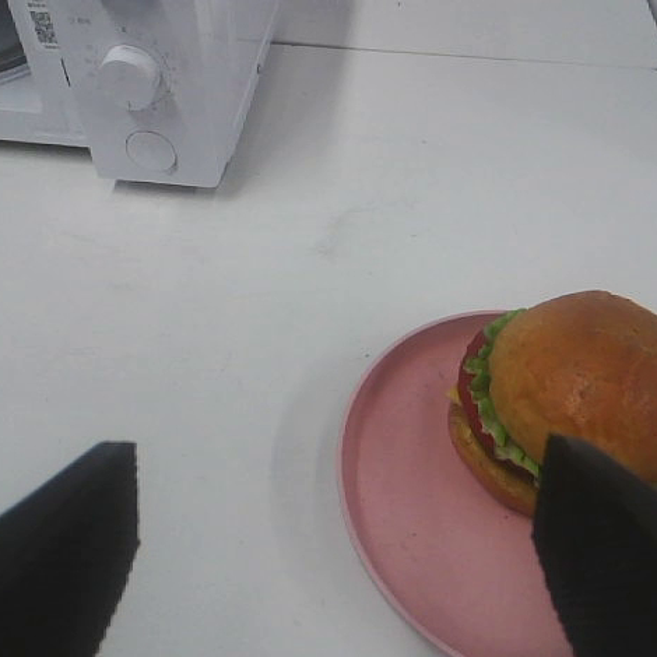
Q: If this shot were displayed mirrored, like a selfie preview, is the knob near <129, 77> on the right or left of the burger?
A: right
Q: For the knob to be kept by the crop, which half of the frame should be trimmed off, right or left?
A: right
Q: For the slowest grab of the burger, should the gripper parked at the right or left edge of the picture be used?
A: left
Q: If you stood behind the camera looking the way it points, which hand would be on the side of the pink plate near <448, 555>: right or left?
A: right
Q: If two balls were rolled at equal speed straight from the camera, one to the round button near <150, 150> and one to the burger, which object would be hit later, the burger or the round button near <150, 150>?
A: the round button
